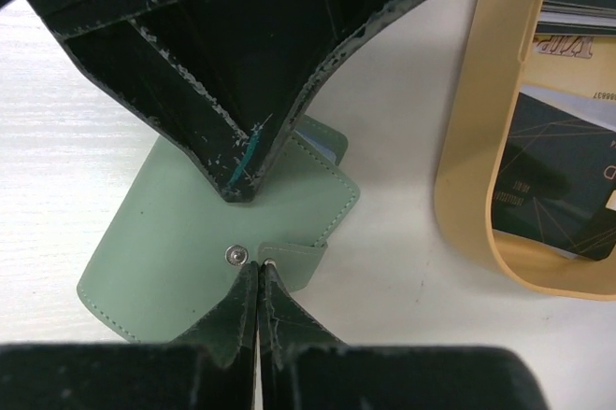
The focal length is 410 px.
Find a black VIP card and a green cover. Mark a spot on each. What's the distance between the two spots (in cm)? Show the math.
Black VIP card: at (577, 170), depth ≈ 17.4 cm
Green cover: at (158, 275), depth ≈ 15.5 cm
Difference across the image ≈ 18.2 cm
Depth difference = 17.4 - 15.5 = 1.9 cm
Straight-line distance = √(difference across the image² + depth difference²) = √(18.2² + 1.9²) = 18.3 cm
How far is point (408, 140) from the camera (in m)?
0.18
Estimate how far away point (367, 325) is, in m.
0.20
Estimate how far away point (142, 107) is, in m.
0.11
